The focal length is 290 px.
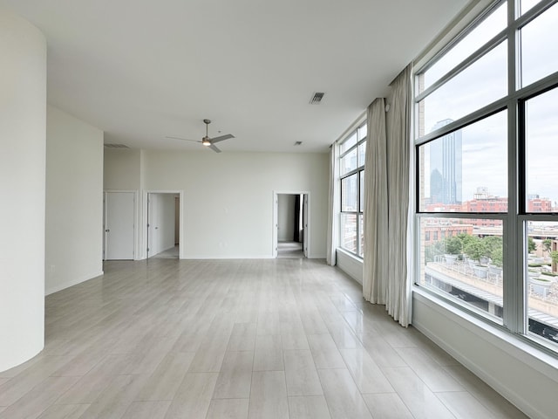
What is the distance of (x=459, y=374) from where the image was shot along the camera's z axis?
7.97 ft

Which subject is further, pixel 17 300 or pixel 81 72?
pixel 81 72

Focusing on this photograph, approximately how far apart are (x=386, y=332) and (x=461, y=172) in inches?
76.4

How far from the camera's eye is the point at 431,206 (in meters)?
3.40

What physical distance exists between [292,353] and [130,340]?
1.78m

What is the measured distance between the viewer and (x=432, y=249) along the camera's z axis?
11.1ft

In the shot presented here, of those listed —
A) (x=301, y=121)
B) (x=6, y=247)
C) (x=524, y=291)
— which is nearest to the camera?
(x=524, y=291)

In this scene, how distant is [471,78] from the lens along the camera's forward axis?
2.73m

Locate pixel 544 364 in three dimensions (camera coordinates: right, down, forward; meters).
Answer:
(1.67, 0.97, 1.81)

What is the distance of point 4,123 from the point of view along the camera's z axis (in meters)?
2.50

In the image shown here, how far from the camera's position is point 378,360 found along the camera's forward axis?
2.67 m

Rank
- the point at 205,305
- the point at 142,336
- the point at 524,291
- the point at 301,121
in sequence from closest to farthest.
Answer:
the point at 524,291 → the point at 142,336 → the point at 205,305 → the point at 301,121

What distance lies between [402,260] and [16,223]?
161 inches

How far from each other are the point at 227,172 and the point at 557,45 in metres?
7.48

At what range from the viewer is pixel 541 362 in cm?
182

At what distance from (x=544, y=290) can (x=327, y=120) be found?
448 centimetres

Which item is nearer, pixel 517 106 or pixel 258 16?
pixel 517 106

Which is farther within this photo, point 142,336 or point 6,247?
point 142,336

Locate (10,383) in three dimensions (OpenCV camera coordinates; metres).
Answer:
(-2.17, 1.40, 2.32)

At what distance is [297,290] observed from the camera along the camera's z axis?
203 inches

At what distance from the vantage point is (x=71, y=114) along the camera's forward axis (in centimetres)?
538

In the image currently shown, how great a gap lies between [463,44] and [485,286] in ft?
7.67

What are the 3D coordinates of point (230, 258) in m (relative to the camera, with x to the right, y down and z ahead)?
(-1.42, 1.44, 8.42)
